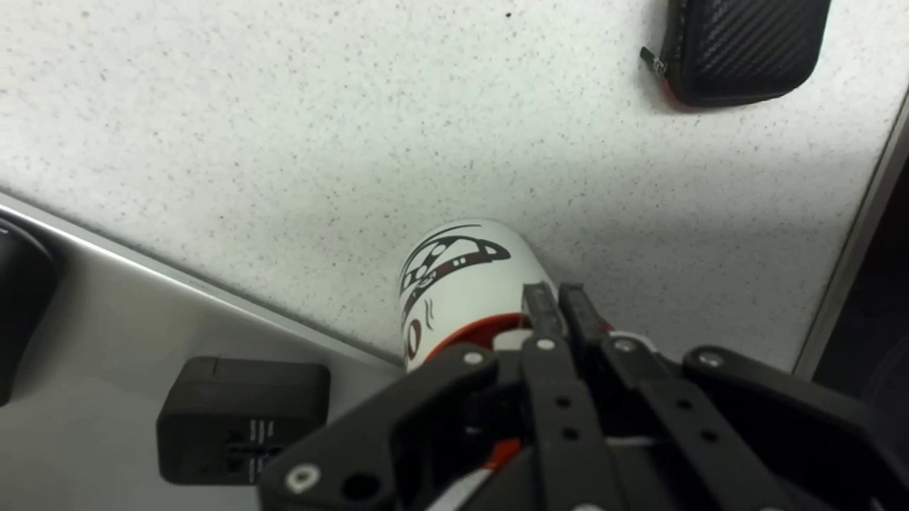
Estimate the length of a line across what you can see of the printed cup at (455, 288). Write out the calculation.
Actual size ≈ 6.8 cm
Endpoints: (398, 306), (539, 263)
Size in the image = √((539 - 398)² + (306 - 263)²) = 147 px
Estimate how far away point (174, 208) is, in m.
0.254
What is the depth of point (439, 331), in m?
0.189
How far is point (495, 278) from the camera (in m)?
0.209
